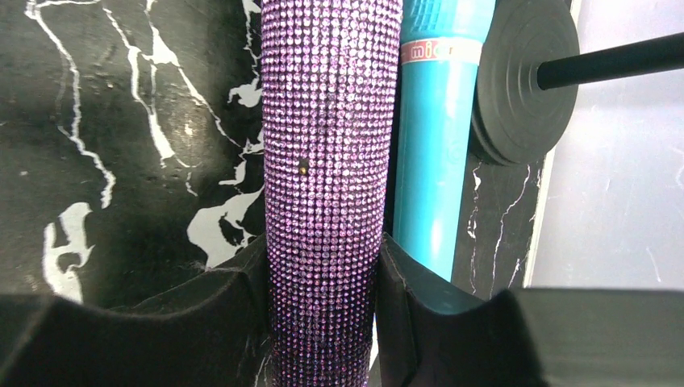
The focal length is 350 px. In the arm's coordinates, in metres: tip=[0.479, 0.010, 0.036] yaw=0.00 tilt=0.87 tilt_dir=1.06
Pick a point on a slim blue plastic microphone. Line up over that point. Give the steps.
Slim blue plastic microphone: at (445, 24)
Going straight down, the gripper lands at: (324, 238)
Error right in the image ≈ 0.051 m
Error up in the image ≈ 0.090 m
Image right, in the arm's axes = (cos(yaw), sin(yaw)) = (cos(0.00), sin(0.00)) = (1.000, 0.000)
Image up, in the arm's axes = (-sin(yaw), cos(yaw)) = (0.000, 1.000)
Move = error right × image right + error up × image up = 0.051 × (1.000, 0.000) + 0.090 × (0.000, 1.000) = (0.051, 0.090) m
Target = tip + move = (0.479, 0.010) + (0.051, 0.090) = (0.530, 0.100) m
Length of the move = √(0.051² + 0.090²) = 0.103 m
Lined up before the move (within 0.02 m)? 0.103 ≥ 0.02, so no
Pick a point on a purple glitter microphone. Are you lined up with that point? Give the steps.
Purple glitter microphone: at (328, 38)
Going straight down, the gripper lands at: (324, 238)
Error right in the image ≈ -0.024 m
Error up in the image ≈ 0.065 m
Image right, in the arm's axes = (cos(yaw), sin(yaw)) = (cos(0.00), sin(0.00)) = (1.000, 0.000)
Image up, in the arm's axes = (-sin(yaw), cos(yaw)) = (0.000, 1.000)
Move = error right × image right + error up × image up = -0.024 × (1.000, 0.000) + 0.065 × (0.000, 1.000) = (-0.024, 0.065) m
Target = tip + move = (0.479, 0.010) + (-0.024, 0.065) = (0.455, 0.075) m
Length of the move = √((-0.024)² + 0.065²) = 0.069 m
Lined up (within 0.02 m)? 0.069 ≥ 0.02, so no
